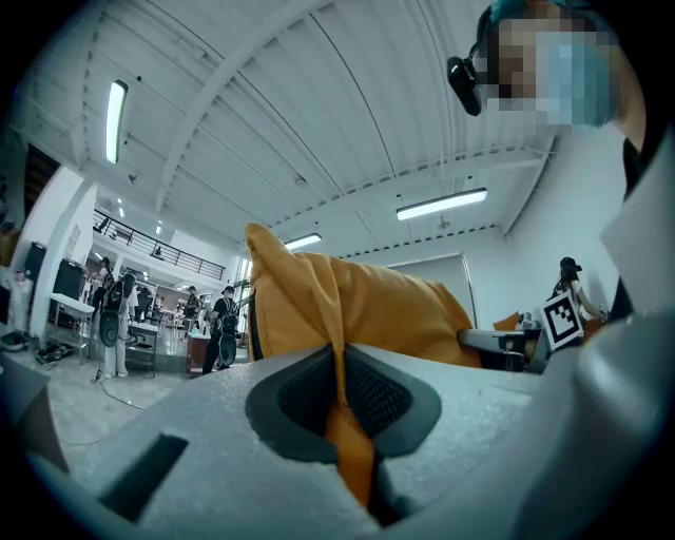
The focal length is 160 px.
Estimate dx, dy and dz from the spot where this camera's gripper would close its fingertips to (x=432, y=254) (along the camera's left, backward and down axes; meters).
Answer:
(-2.137, -3.124, -0.289)

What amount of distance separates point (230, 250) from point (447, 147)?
4261mm

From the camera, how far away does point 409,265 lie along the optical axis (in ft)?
11.732

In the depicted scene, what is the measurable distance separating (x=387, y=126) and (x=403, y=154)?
39.8cm

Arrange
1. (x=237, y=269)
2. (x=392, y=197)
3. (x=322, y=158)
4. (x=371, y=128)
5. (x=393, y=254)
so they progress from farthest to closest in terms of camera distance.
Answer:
1. (x=237, y=269)
2. (x=393, y=254)
3. (x=392, y=197)
4. (x=322, y=158)
5. (x=371, y=128)

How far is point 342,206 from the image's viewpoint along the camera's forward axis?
2.181 m

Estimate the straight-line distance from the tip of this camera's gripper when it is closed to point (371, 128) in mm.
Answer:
1850

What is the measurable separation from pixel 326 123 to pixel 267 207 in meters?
1.581

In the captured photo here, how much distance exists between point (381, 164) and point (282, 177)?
4.097 feet

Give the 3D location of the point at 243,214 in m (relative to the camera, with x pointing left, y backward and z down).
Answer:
(1.653, -2.499, -0.894)

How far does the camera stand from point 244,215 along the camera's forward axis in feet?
8.290

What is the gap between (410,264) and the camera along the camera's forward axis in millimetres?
3566

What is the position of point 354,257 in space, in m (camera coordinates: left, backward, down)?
(-0.474, -4.164, -0.196)

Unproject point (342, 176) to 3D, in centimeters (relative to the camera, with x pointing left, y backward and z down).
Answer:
(-6.7, -184.9, -111.8)

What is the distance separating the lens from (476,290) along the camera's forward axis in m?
2.611

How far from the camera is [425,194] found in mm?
2021

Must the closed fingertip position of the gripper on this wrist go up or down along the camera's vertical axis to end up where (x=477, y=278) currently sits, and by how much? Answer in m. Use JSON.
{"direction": "down", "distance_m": 0.232}

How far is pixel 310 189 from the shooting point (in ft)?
6.740

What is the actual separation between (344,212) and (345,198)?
14.61 inches

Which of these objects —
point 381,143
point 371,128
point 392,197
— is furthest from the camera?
point 392,197

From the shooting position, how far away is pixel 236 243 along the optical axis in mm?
3359

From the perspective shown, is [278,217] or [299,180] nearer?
[299,180]

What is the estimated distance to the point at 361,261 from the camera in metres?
4.049

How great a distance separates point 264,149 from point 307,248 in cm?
244.4

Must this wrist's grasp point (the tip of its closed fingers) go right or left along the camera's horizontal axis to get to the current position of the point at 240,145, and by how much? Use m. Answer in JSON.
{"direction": "left", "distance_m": 1.074}

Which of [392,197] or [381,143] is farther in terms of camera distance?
[392,197]
